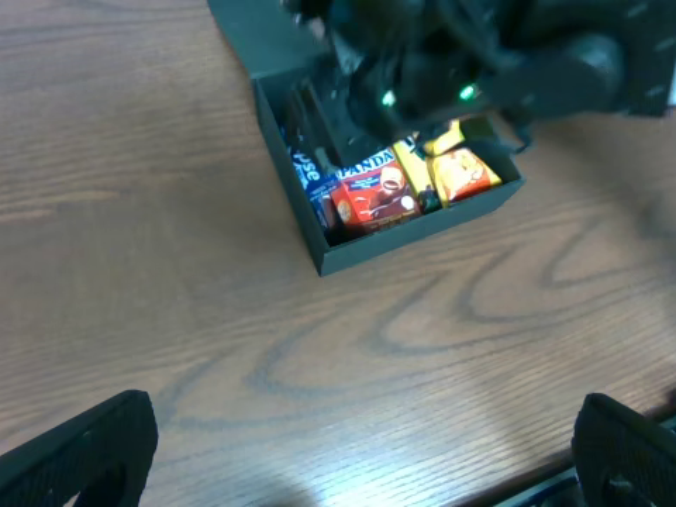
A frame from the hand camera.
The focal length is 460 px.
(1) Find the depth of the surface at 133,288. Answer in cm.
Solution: approximately 43.6cm
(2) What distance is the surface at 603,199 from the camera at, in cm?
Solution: approximately 49.9cm
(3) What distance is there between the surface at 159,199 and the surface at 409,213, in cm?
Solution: approximately 24.7cm
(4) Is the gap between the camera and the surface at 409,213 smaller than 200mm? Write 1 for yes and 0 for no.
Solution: 0
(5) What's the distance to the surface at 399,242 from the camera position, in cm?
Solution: approximately 44.4cm
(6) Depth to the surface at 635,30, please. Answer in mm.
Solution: approximately 154mm
